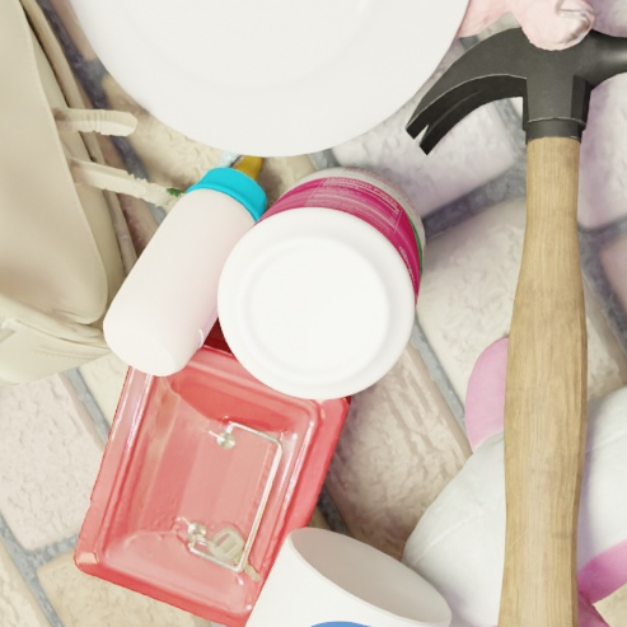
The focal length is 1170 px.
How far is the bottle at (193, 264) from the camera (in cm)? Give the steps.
Edge pixels: (257, 157), (130, 367)
True size ~ 13.2 cm
Apparent size = sqrt((257 - 130)**2 + (367 - 157)**2) = 245 px
Distance = focal length * true size / apparent size = 1170 * 13.2 / 245 = 63.0 cm
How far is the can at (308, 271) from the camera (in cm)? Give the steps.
Edge pixels: (319, 172), (319, 402)
True size ~ 11.6 cm
Apparent size = 402 - 172 = 230 px
Distance = focal length * true size / apparent size = 1170 * 11.6 / 230 = 59.0 cm
